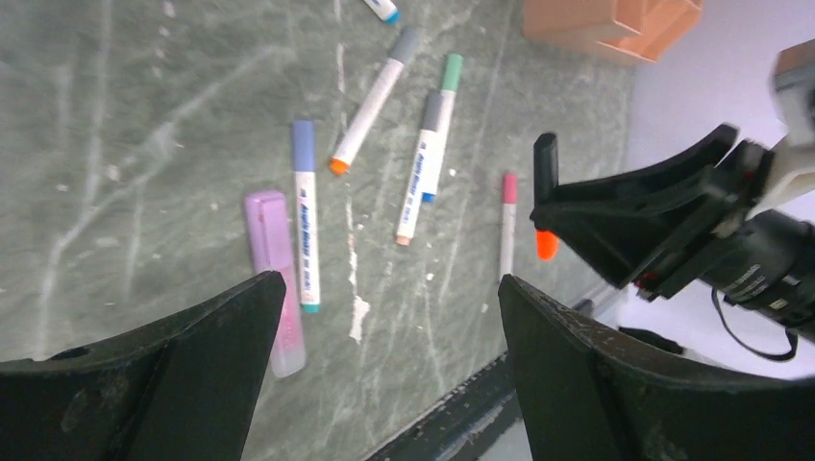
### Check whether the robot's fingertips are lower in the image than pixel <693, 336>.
Nope.

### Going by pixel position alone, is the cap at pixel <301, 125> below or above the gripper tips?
In the photo, the cap at pixel <301, 125> is above the gripper tips.

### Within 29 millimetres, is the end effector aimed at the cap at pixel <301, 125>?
nope

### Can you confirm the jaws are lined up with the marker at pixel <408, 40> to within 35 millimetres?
yep

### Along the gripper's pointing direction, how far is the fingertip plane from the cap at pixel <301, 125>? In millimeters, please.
Close to 126 millimetres.

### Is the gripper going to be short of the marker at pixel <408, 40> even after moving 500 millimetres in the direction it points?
nope

